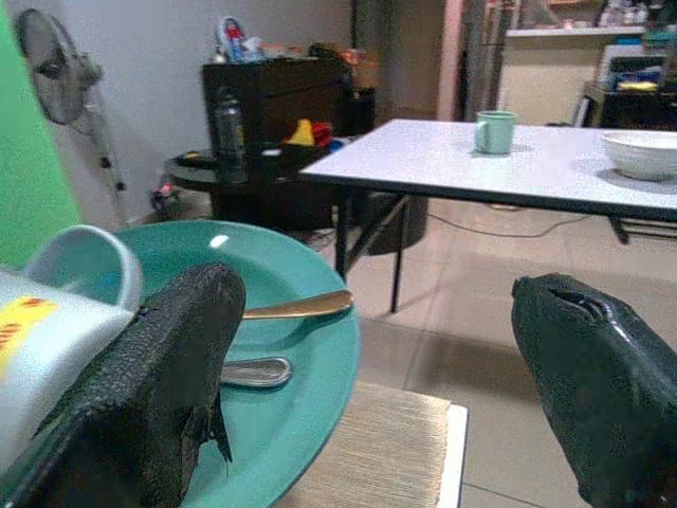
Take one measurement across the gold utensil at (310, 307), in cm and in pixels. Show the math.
Actual size ≈ 5.1 cm
Opposite edges: (249, 320), (352, 299)
Apparent size = √((352 - 249)² + (320 - 299)²) = 105 px
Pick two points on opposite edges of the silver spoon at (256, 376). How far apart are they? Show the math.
Actual size ≈ 1.3 cm
Opposite edges: (256, 359), (256, 388)
Apparent size = 388 - 359 = 29 px
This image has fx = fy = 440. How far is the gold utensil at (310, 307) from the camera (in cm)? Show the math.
Depth = focal length · actual size / apparent size = 440 · 5.1 / 105 = 21.4 cm
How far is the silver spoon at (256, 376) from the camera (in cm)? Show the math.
Depth = focal length · actual size / apparent size = 440 · 1.3 / 29 = 19.7 cm
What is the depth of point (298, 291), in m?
0.220
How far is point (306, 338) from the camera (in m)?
0.198
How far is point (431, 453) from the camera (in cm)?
22.7
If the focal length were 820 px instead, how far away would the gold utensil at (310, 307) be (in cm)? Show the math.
Depth = focal length · actual size / apparent size = 820 · 5.1 / 105 = 39.8 cm
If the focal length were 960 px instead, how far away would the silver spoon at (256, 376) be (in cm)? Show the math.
Depth = focal length · actual size / apparent size = 960 · 1.3 / 29 = 43.0 cm
